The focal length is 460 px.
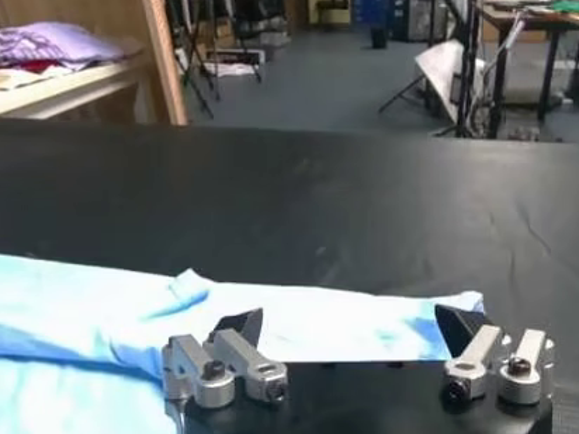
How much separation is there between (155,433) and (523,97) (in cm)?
358.6

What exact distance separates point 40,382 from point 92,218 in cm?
19.1

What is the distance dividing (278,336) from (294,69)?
182.37 inches

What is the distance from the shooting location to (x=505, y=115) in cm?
294.6

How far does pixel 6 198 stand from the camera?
466 mm

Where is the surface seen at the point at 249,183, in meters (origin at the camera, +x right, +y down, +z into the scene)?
(-0.038, -0.033, 0.459)

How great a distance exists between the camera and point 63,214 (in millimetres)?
431

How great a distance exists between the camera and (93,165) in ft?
1.729

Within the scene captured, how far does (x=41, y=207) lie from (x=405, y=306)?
13.74 inches

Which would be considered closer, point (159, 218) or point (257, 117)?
point (159, 218)

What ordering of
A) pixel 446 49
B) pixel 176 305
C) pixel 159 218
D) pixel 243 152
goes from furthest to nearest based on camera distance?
pixel 446 49, pixel 243 152, pixel 159 218, pixel 176 305

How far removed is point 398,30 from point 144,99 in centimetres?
558.1

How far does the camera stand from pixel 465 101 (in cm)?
204.7

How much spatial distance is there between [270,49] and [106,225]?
5.330m

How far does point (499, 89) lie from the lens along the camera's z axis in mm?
1929

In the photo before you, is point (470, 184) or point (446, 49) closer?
point (470, 184)

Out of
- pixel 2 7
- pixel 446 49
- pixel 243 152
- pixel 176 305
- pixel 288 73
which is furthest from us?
pixel 288 73

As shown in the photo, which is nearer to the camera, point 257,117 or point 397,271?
point 397,271

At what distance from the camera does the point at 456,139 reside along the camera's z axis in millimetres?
516

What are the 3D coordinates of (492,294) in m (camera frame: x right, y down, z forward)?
(0.131, 0.050, 0.288)

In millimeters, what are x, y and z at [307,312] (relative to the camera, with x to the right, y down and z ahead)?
(11, 57, 277)

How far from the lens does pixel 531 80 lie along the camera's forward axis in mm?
3511

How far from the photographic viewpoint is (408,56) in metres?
4.871
